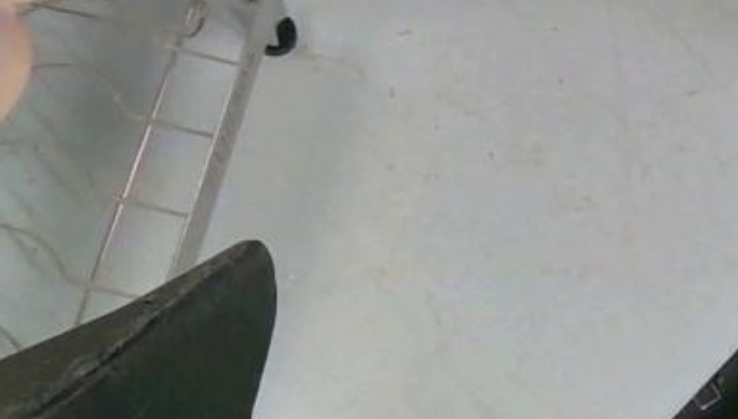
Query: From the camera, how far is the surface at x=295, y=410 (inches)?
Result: 15.6 in
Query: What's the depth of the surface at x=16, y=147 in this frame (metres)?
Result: 0.437 m
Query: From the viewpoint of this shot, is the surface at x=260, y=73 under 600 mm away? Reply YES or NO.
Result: YES
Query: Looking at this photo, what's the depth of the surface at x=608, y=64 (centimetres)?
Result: 44.9 cm
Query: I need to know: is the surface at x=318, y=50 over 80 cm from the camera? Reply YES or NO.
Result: NO
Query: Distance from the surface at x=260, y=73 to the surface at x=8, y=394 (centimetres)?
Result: 37.0 cm
